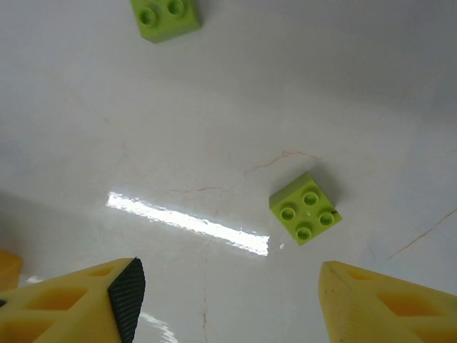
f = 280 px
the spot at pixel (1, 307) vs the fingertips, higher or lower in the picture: lower
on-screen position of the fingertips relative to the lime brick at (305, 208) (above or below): below
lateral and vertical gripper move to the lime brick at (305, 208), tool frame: 4.5 centimeters right; 2.4 centimeters down
